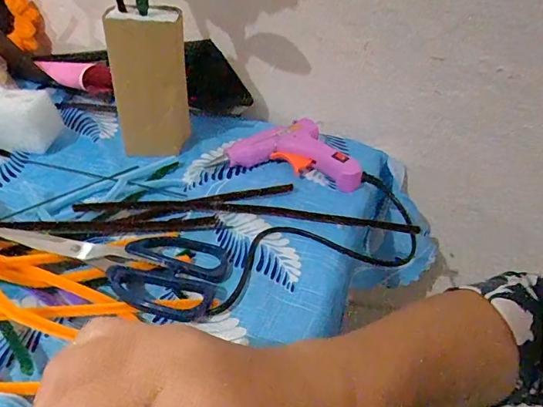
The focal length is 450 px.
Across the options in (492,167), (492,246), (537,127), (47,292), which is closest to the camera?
(47,292)

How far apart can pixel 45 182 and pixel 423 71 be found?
37.9 cm

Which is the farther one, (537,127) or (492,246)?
(492,246)

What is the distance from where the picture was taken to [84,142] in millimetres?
466

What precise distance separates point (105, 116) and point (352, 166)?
0.290 metres

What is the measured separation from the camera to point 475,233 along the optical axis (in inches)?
20.78

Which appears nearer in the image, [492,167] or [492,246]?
[492,167]

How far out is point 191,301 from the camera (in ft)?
0.993

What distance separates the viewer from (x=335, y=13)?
45.0 centimetres

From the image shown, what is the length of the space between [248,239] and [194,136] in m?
0.165

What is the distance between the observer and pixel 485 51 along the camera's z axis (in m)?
0.411

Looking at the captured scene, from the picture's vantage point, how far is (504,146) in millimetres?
454

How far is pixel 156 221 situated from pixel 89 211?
5.4 centimetres

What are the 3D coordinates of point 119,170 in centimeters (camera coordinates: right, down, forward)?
(-14.5, -3.1, 42.5)

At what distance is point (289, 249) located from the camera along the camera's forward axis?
352 millimetres

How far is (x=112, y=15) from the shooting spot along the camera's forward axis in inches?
15.27

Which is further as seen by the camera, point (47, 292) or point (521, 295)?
point (47, 292)

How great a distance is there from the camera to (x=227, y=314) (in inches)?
11.88

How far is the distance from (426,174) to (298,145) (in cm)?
16.8

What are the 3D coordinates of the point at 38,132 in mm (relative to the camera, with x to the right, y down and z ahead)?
(-233, -71, 446)

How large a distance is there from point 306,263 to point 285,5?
0.292 metres

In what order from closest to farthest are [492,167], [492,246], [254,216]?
[254,216]
[492,167]
[492,246]

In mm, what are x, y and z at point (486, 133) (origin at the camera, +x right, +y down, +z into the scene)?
(219, -71, 455)
